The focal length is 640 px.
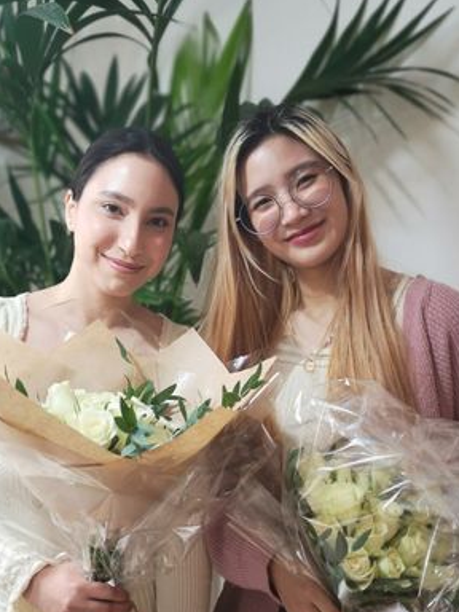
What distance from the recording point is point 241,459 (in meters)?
0.84

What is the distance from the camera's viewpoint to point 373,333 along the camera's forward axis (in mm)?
1070

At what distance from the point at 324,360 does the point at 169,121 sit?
1089 millimetres

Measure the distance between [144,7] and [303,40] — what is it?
2.62 feet

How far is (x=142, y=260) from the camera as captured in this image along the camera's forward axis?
1.06m

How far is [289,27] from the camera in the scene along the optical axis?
2002 millimetres

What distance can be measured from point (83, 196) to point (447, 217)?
102 centimetres

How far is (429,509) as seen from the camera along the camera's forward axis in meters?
0.77

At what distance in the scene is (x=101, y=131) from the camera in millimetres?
2154

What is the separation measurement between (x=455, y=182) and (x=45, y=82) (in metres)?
1.26

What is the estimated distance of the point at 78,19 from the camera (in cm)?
129

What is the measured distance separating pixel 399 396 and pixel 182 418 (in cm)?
41

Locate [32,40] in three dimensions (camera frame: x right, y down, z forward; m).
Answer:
(-0.40, -0.53, 1.33)

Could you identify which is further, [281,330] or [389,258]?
[389,258]

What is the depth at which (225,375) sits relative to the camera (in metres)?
0.86

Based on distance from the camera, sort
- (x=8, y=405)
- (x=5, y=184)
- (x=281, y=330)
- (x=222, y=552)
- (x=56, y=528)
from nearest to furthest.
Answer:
1. (x=8, y=405)
2. (x=56, y=528)
3. (x=222, y=552)
4. (x=281, y=330)
5. (x=5, y=184)

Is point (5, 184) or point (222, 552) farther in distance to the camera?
point (5, 184)

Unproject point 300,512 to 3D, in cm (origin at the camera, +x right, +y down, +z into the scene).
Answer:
(9, 27, 80)

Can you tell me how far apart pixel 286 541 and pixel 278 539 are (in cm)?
1

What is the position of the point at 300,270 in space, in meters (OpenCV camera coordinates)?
(0.13, -0.07, 1.22)

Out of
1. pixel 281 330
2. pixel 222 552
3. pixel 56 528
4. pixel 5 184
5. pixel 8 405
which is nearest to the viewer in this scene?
pixel 8 405

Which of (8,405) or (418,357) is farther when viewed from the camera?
(418,357)

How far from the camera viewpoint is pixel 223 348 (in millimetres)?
1186
